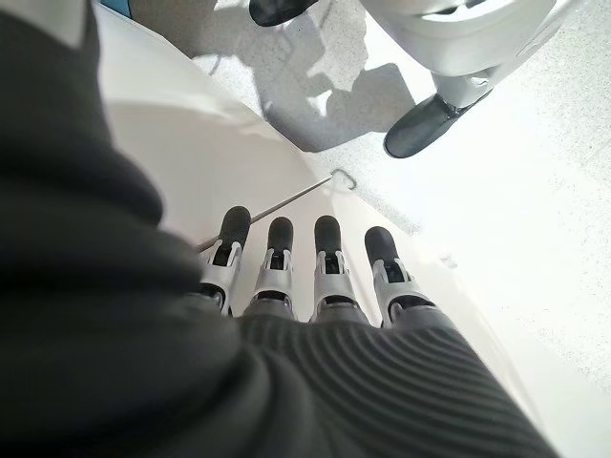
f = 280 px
The spot at (254, 389) is at a depth of 0.052 m.
The nearer to the camera, of the spot at (227, 282) and the spot at (444, 172), is the spot at (227, 282).
Along the camera's viewing axis, the spot at (480, 438) is 0.050 m out.
In camera coordinates, the spot at (577, 215) has a depth of 0.450 m.
The camera depth at the spot at (350, 63) is 0.464 m.
